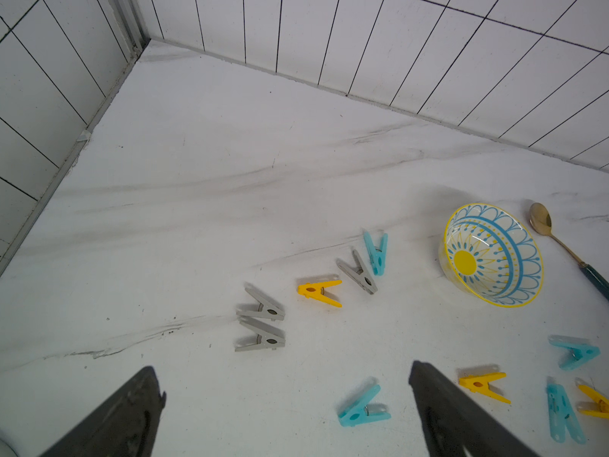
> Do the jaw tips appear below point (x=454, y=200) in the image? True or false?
true
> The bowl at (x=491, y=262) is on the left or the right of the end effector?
right
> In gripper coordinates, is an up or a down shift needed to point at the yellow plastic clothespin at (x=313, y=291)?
down
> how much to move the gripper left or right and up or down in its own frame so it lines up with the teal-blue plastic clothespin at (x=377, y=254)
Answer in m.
right: 0.13 metres, then down: 0.09 metres
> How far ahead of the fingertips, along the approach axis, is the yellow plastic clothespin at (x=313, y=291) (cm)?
18 centimetres
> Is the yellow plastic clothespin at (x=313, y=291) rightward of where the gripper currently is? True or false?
true
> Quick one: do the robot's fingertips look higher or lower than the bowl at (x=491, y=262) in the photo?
lower
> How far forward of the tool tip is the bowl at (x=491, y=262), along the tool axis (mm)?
226 millimetres
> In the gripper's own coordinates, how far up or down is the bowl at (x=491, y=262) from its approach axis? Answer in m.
down: 0.10 metres
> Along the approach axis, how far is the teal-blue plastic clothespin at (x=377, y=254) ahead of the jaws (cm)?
22 centimetres
